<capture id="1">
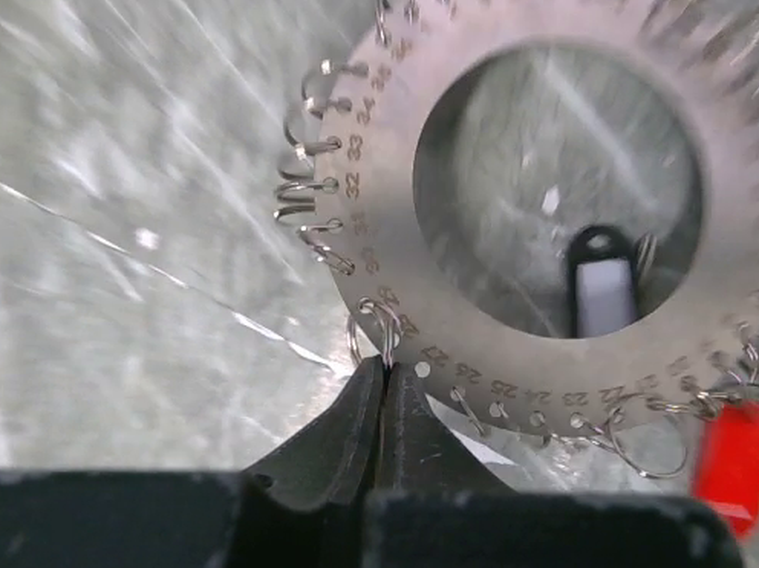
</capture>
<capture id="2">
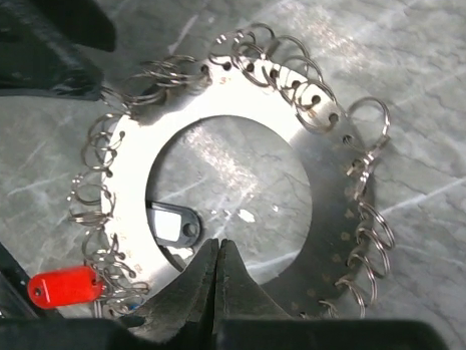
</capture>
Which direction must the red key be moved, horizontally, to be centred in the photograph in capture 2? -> right
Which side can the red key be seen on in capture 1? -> right
